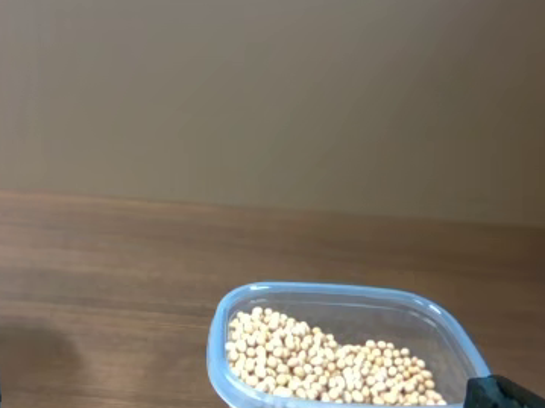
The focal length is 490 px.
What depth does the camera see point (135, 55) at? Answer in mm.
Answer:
Roughly 554 millimetres from the viewpoint.
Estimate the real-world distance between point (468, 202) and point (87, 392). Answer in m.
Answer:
Roughly 0.525 metres in a straight line.
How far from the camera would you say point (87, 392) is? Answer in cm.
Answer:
It's about 32.4 centimetres away.
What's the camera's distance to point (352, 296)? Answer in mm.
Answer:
It's roughly 345 millimetres from the lens.
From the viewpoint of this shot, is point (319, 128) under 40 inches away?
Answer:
yes
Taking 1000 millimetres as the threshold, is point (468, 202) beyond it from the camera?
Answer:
no
